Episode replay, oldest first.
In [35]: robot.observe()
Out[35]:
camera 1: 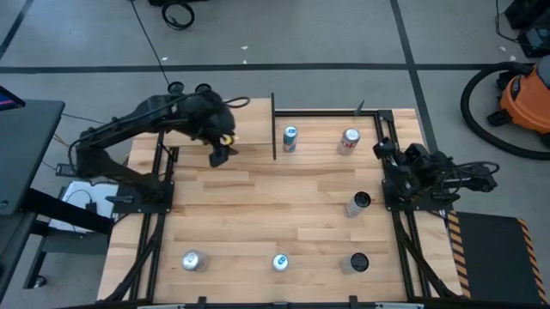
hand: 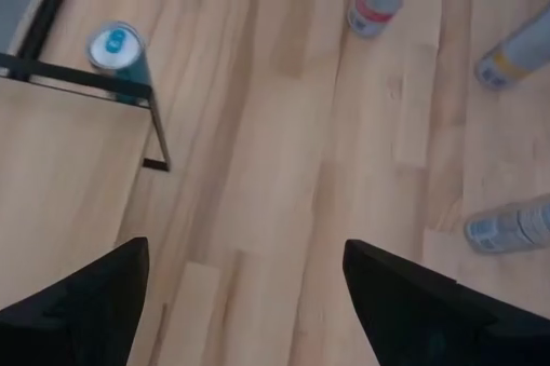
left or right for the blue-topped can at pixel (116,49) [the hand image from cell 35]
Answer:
Left
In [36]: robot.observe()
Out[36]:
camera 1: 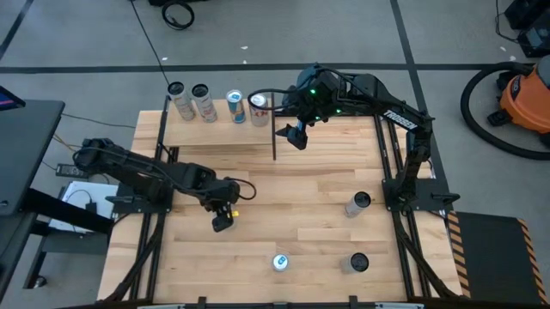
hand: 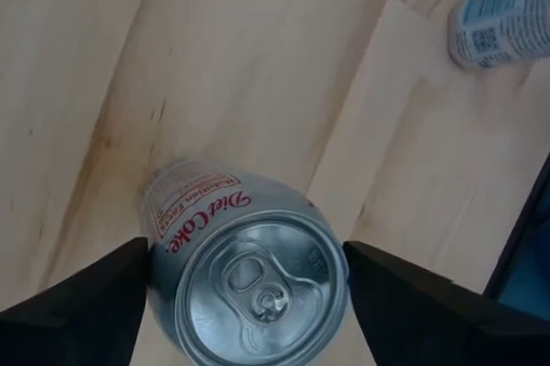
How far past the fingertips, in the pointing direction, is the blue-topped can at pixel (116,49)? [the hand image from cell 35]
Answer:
9.6 inches
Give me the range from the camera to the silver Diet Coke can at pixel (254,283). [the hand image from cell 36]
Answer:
4.1 inches
